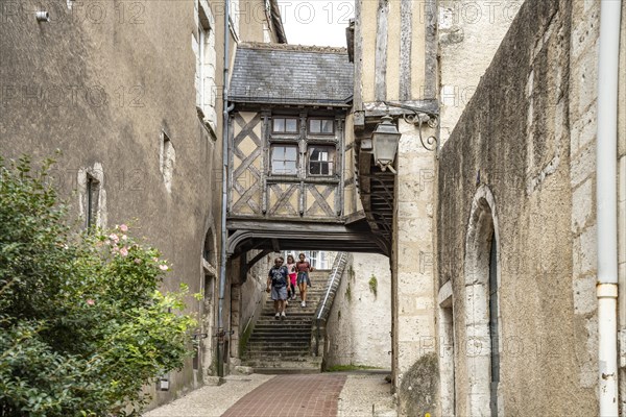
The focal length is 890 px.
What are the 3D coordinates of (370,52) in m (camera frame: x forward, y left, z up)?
(10.30, -0.67, 1.80)

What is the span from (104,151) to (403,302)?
363 cm

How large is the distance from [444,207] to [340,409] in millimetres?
3495

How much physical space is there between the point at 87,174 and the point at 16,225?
3879 millimetres

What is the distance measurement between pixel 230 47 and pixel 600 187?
1369 centimetres

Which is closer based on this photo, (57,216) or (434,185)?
(57,216)

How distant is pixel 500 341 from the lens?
5473 millimetres

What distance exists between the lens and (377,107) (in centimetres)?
1009

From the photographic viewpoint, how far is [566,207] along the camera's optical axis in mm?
3920

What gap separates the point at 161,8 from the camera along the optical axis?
11188 millimetres

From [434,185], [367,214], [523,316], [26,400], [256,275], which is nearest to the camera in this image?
[26,400]

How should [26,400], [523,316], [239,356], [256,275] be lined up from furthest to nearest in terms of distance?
1. [256,275]
2. [239,356]
3. [523,316]
4. [26,400]

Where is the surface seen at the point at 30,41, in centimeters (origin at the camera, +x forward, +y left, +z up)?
(679, 215, 128)

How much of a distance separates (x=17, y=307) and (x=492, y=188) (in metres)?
2.95

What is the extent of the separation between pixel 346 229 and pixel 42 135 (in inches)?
361

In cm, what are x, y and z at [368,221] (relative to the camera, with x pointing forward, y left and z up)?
(1344, -84, -20)

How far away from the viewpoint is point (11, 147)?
20.9 ft

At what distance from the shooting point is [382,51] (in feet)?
33.5

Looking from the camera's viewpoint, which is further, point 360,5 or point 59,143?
point 360,5

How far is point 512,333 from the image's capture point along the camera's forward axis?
5.04 metres

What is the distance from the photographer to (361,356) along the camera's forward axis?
840 inches

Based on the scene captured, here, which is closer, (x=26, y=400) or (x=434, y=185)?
(x=26, y=400)

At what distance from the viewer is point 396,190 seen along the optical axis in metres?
10.1
